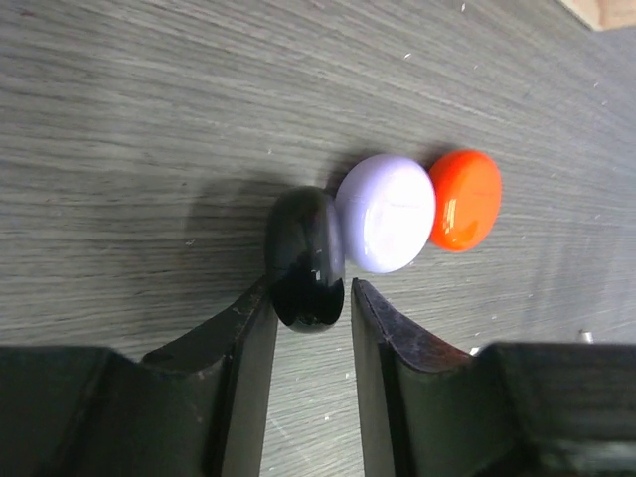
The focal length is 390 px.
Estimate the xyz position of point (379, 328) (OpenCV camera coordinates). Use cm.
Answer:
(1.5, 2.1, 9.5)

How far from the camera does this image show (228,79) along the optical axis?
0.12m

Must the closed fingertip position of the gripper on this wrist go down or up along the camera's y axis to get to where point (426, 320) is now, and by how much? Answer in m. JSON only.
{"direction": "down", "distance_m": 0.027}

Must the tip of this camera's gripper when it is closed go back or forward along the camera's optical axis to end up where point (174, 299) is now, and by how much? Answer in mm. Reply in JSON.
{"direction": "back", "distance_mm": 19}

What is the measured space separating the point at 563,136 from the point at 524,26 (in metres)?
0.09

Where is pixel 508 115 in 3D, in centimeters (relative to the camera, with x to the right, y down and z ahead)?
(10.6, -7.0, 21.5)

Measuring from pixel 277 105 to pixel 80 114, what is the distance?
6.1cm

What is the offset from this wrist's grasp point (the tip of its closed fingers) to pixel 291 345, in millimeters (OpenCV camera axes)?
(-9, 27, 14)

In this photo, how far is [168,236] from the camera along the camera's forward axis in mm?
125

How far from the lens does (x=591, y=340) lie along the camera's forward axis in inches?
14.55

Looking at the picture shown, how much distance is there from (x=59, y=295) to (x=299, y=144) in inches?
3.60

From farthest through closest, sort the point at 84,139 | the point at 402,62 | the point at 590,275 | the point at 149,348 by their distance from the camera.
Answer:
1. the point at 590,275
2. the point at 402,62
3. the point at 149,348
4. the point at 84,139

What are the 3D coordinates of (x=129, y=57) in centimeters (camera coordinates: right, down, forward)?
(-5.3, -5.2, 10.8)

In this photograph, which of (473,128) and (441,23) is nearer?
(441,23)

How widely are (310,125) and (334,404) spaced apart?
0.420ft

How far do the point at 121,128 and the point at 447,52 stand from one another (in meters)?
0.14

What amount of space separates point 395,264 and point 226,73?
0.10m

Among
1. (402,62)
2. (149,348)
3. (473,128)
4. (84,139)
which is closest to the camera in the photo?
(84,139)

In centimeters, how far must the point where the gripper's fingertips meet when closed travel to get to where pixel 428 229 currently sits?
5.7

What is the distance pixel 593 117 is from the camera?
0.27 meters

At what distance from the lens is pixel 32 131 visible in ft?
0.33

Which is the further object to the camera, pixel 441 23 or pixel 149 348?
pixel 441 23

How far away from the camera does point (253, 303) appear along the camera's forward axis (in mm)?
112

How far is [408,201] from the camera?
155mm

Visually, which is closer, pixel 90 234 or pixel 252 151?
pixel 90 234

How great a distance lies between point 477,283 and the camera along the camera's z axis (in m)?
0.23

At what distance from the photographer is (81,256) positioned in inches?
4.42
